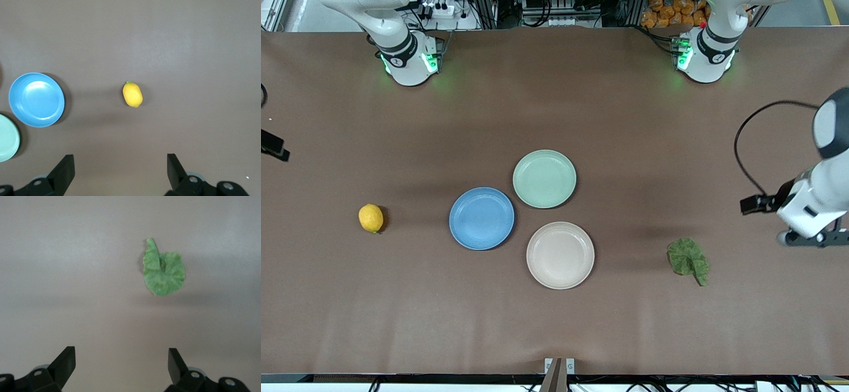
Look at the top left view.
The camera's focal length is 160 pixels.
Q1. How far does the hand have to reach forward to get level with the lemon at <132, 94>? Use centimetres. Round it. Answer in a sentence.
A1. Only counting the approach direction, the lemon at <132, 94> is forward of the fingertip plane by 36 cm.

Q2. Should the TCP slide left or right to align with the lemon at <132, 94>? Answer in a sentence.
A2. Relative to the end effector, the lemon at <132, 94> falls on the right.

Q3. Is it an upward or downward move in the gripper's image to point at the lemon at <132, 94>? Answer in a sentence.
A3. To face the lemon at <132, 94> head-on, the arm should shift in its camera frame up.

